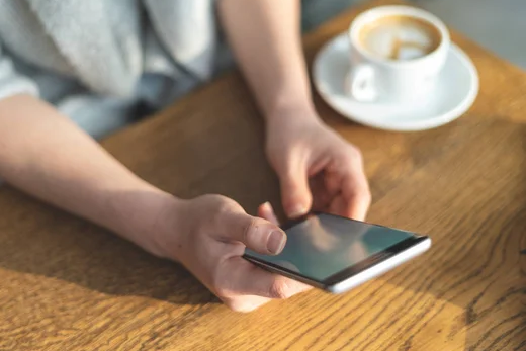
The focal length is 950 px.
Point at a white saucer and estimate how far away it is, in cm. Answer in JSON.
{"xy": [397, 114], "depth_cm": 81.3}
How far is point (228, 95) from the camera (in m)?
0.869
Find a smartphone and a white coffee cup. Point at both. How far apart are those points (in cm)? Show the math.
Smartphone: pixel (339, 252), depth ≈ 65.2 cm
White coffee cup: pixel (396, 67), depth ≈ 79.7 cm
Gap in the image plane ≈ 15.6 cm
Depth gap = 79.7 - 65.2 = 14.5 cm
Distance = sqrt(gap in the image plane^2 + depth gap^2) = sqrt(15.6^2 + 14.5^2) = 21.3 cm
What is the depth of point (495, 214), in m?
0.742
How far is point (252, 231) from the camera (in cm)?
65.4
